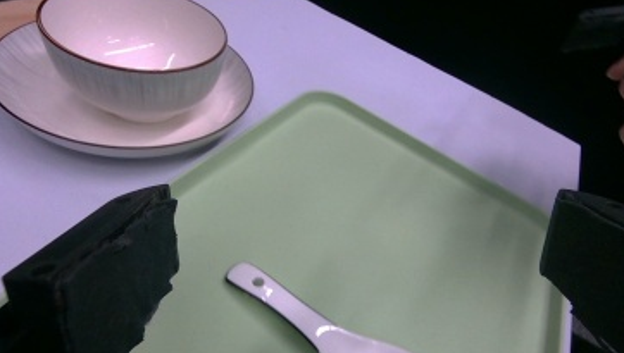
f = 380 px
farther one between point (318, 71) and the spoon located at (338, 338) - point (318, 71)
closer to camera (point (102, 11) vs point (371, 284)) - point (371, 284)
nearer of point (259, 283) and point (492, 217) - point (259, 283)
point (486, 264) depth (from camera) - 0.28 meters
